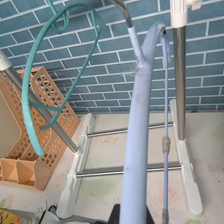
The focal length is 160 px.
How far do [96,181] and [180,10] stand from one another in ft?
1.62

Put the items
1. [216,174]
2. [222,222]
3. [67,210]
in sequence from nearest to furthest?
1. [222,222]
2. [216,174]
3. [67,210]

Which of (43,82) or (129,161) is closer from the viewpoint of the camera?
(129,161)

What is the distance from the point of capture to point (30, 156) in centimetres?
61.4

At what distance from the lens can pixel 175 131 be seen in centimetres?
51.7

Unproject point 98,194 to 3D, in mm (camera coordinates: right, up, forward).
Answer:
(-40, -248, 494)

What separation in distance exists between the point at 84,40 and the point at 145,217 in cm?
58.0

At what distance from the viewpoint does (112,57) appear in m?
0.57

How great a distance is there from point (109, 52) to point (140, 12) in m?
0.16

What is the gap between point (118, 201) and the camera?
1.504ft

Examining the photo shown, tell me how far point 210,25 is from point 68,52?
477 mm

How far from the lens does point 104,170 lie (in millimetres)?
526

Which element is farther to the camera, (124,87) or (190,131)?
(124,87)

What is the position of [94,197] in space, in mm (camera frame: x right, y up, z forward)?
(-54, -255, 494)

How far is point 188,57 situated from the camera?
49.0 cm

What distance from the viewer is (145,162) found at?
6.9 centimetres

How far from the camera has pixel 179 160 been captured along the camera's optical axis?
48.2cm
